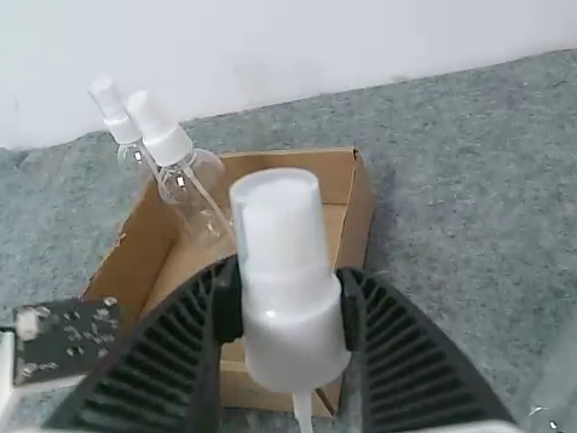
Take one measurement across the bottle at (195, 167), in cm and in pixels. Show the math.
Actual size ≈ 4.8 cm
Endpoints: (159, 182), (218, 159)
Apparent size = sqrt((218 - 159)^2 + (182 - 159)^2) = 63 px
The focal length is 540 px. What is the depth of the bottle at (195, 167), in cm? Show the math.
Distance = focal length * actual size / apparent size = 540 * 4.8 / 63 = 41.1 cm
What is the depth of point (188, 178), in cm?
39.9
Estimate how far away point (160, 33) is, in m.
0.593
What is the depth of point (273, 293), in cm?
11.9
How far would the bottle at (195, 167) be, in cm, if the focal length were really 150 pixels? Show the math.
Distance = focal length * actual size / apparent size = 150 * 4.8 / 63 = 11.4 cm
